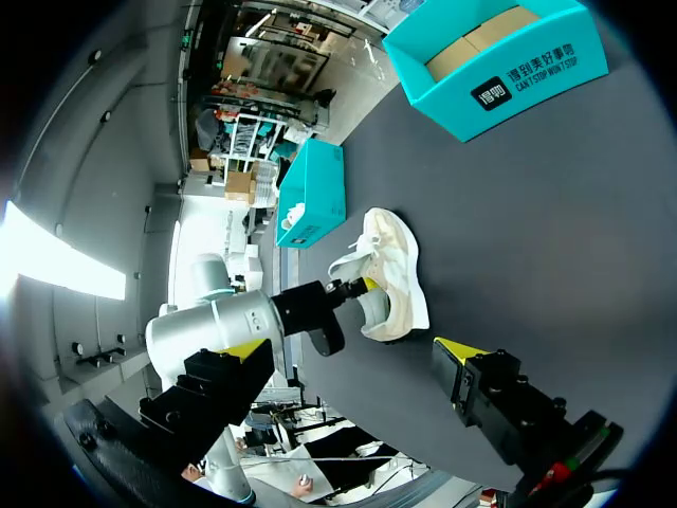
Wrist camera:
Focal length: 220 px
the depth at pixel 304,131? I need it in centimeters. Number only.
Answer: 306.3
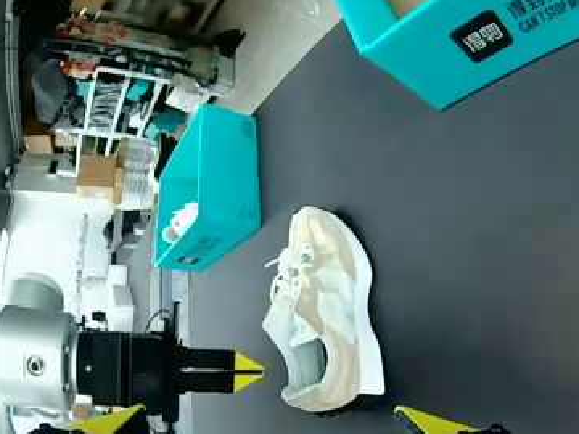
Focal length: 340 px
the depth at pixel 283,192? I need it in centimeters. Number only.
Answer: 64.8
